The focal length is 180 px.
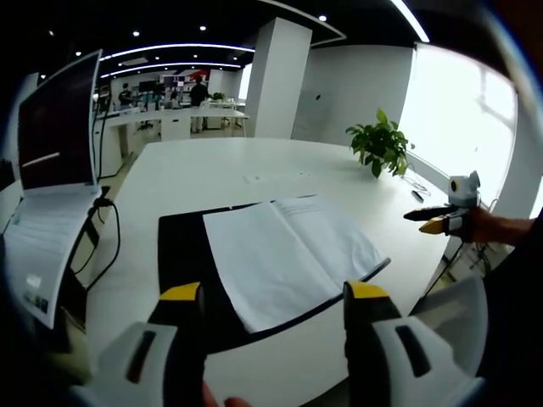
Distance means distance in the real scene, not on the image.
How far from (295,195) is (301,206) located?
3.07 inches

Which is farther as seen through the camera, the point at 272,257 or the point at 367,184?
the point at 367,184

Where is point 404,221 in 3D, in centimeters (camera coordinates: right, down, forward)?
(49.7, 6.8, 54.6)

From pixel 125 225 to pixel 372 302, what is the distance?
47.4cm

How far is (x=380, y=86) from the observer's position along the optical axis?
192.8 centimetres

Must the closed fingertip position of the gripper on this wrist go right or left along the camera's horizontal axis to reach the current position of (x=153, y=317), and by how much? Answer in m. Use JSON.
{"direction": "left", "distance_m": 0.058}

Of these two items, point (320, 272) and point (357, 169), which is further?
point (357, 169)

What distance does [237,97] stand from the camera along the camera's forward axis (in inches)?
232.62

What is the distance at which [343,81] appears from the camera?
8.078 ft

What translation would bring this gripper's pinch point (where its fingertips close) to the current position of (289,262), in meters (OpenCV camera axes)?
(0.027, 0.053, 0.212)

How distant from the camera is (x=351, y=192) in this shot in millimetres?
659

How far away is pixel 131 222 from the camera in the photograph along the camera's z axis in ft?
1.082

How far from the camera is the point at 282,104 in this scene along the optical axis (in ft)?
8.786

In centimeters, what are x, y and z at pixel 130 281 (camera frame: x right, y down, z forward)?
(-25.4, 13.8, 21.7)

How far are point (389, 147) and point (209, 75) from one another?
7.385 metres

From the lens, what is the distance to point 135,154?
241.1cm

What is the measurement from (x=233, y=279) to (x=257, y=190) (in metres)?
0.317

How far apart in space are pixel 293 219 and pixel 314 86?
3.659 metres

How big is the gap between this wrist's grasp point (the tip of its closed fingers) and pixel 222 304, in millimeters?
178

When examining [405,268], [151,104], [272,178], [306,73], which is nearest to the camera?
[405,268]

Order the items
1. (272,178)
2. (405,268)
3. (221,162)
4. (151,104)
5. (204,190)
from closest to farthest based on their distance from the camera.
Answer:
(405,268) → (204,190) → (272,178) → (221,162) → (151,104)

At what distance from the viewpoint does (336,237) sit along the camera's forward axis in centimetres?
40.4

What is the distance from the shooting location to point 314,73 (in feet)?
9.721

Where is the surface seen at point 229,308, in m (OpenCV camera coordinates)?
(-0.068, 0.161, 0.236)

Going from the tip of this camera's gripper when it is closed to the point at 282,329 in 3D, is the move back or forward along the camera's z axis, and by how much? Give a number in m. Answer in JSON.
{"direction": "forward", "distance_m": 0.104}

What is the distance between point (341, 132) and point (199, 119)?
3410mm

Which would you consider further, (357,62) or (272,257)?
(357,62)
